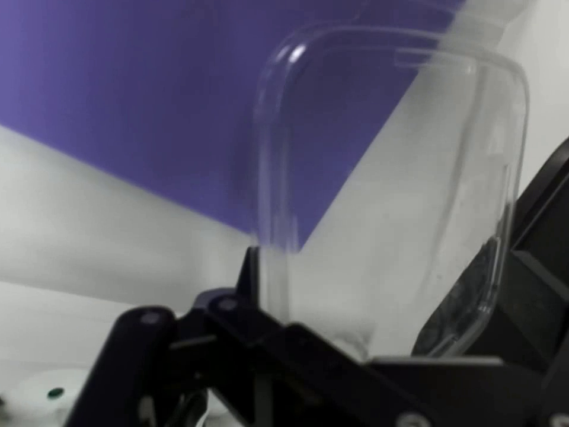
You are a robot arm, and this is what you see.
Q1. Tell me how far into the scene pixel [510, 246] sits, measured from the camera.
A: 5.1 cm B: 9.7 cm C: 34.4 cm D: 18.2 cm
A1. C

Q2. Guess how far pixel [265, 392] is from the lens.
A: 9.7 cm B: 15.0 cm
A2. A

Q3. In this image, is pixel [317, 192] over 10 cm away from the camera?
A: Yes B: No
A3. A

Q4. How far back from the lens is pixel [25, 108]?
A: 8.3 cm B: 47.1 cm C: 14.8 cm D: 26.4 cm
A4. C

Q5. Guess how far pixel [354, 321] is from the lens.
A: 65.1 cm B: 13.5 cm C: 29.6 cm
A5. C

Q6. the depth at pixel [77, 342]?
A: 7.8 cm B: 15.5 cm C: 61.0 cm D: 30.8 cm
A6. B

